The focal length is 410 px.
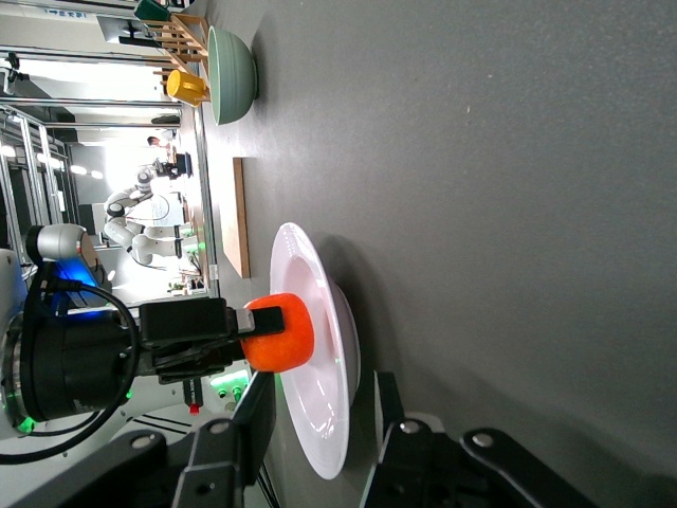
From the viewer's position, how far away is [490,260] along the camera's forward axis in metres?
0.183

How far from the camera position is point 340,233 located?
34.5 cm

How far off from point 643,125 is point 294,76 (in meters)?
0.360

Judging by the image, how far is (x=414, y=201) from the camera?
9.27 inches

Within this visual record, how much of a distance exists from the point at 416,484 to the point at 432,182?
16.0cm

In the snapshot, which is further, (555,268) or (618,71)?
(555,268)

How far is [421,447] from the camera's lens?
0.107 metres

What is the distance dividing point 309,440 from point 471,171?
0.294 m

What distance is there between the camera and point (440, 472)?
10.4cm

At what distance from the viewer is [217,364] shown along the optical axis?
1.161ft

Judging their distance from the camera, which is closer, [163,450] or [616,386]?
[163,450]

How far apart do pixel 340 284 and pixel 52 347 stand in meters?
0.229

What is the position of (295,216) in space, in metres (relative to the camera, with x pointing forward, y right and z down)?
(0.465, -0.052, -0.044)

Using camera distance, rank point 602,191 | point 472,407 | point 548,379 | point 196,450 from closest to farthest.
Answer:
point 196,450, point 602,191, point 548,379, point 472,407

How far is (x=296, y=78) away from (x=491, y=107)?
287 millimetres

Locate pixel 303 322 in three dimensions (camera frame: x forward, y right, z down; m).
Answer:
(0.337, -0.032, 0.055)

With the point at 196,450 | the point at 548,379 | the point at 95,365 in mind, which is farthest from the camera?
the point at 95,365

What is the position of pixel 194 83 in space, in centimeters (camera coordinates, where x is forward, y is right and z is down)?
(99.3, -36.1, -42.1)

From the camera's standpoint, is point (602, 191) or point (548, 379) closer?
point (602, 191)

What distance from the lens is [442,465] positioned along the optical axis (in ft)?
0.348

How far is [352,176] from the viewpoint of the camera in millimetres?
310

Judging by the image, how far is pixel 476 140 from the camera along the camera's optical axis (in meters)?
0.183

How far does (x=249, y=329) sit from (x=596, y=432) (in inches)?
9.40
